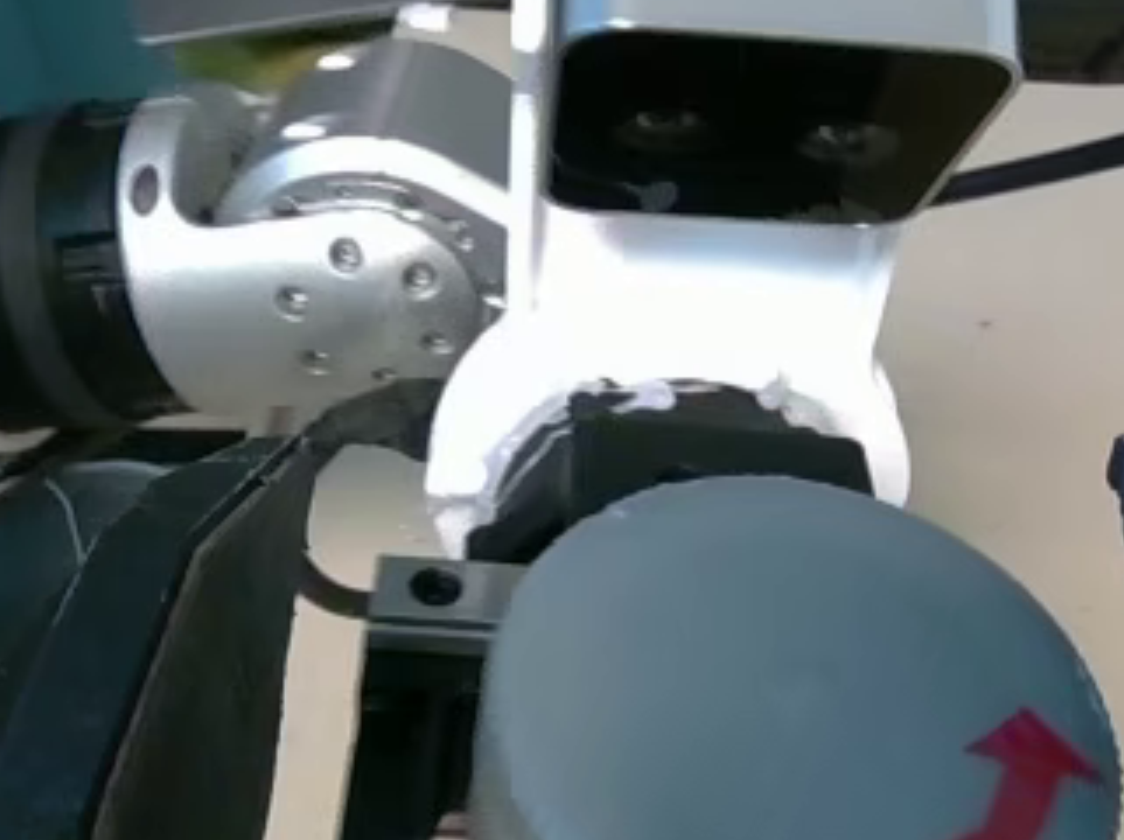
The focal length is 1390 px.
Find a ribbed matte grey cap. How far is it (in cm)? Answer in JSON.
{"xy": [782, 740], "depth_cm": 10.2}
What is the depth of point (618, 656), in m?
0.11
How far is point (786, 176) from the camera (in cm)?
13.9
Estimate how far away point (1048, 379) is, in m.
0.45
